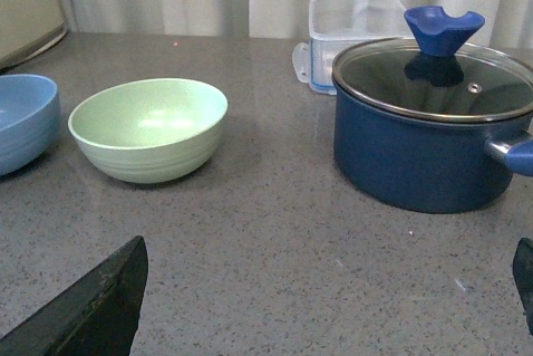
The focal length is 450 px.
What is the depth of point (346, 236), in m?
0.329
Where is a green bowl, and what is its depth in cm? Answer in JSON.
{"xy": [153, 130], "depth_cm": 44.1}
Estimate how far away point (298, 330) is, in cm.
25.9
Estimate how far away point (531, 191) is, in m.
0.376
